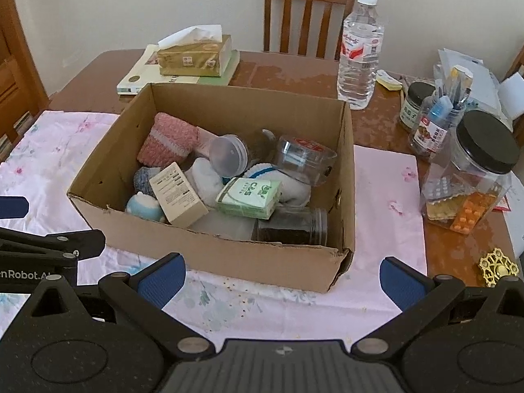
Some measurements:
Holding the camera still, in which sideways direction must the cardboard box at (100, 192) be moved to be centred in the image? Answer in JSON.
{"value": "right"}
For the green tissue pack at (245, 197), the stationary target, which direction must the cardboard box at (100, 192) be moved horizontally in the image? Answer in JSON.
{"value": "right"}
